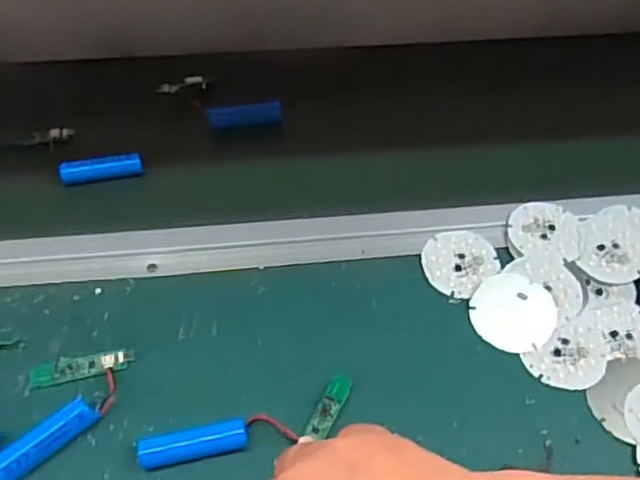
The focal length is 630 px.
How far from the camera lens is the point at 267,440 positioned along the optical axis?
0.400 metres

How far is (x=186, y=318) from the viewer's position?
46.3cm

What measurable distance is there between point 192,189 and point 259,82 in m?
0.123

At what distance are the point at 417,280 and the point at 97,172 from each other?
11.12 inches

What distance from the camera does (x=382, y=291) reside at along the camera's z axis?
1.573 feet

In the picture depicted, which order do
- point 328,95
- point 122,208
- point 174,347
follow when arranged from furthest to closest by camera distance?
point 328,95
point 122,208
point 174,347

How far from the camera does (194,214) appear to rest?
595mm

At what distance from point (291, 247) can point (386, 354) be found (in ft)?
0.390

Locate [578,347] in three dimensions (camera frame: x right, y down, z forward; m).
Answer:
(0.187, 0.078, 0.454)

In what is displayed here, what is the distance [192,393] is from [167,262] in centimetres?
11.1

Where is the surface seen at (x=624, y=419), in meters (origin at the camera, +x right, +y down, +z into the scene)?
(0.205, 0.121, 0.421)

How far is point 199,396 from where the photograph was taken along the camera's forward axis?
16.91 inches

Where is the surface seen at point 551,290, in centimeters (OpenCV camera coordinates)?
(17.6, 3.8, 47.7)

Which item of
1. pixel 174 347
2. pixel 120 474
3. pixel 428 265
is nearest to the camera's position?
pixel 120 474

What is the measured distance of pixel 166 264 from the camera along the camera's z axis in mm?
490

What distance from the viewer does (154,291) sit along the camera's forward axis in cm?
47.6

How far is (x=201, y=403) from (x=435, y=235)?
0.225 metres

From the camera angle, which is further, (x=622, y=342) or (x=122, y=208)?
(x=122, y=208)

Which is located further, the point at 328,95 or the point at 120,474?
the point at 328,95

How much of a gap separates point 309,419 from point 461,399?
10.5cm

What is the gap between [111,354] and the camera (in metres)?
0.435

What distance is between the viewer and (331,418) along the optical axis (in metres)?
0.414

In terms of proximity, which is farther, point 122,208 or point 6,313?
point 122,208
